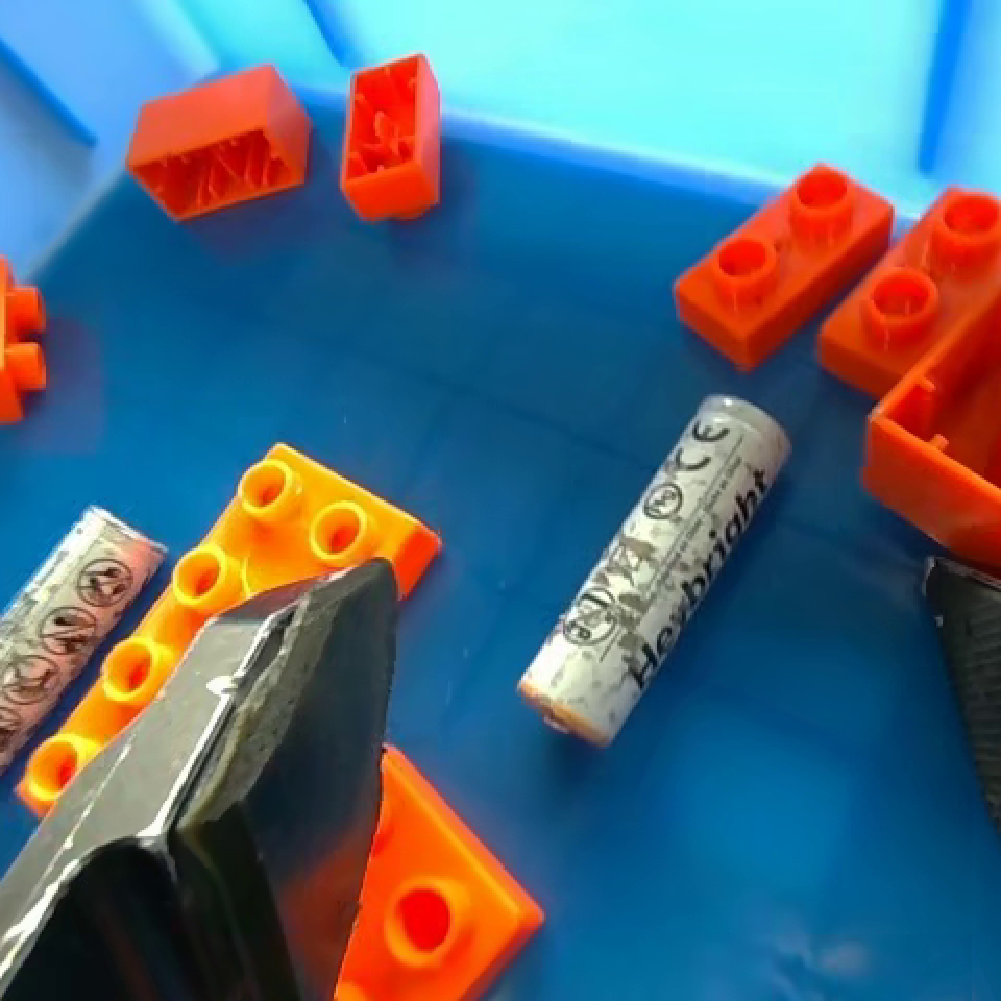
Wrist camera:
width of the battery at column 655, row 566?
Probably around 0.5 inches.

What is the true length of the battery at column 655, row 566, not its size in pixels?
I'd put the battery at column 655, row 566 at 1.9 inches.

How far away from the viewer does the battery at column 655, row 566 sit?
It's roughly 4.0 inches from the lens.

